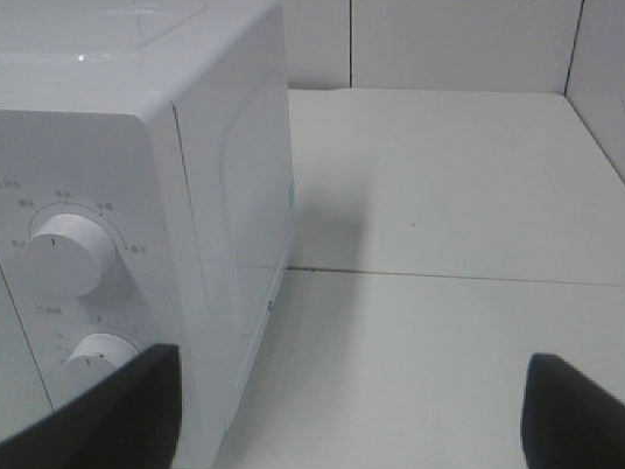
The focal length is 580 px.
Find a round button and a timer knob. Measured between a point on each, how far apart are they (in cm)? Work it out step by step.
Round button: at (100, 352), depth ≈ 30.8 cm
Timer knob: at (70, 253), depth ≈ 27.3 cm
Offset in the image plane ≈ 5.3 cm
Depth offset = 30.8 − 27.3 = 3.5 cm
Straight-line distance = √(offset in the image plane² + depth offset²) = √(5.3² + 3.5²) = 6.4 cm
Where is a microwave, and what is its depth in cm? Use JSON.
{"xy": [140, 186], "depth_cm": 27.0}
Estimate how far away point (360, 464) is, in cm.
39.3
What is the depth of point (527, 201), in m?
0.708
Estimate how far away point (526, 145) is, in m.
0.854
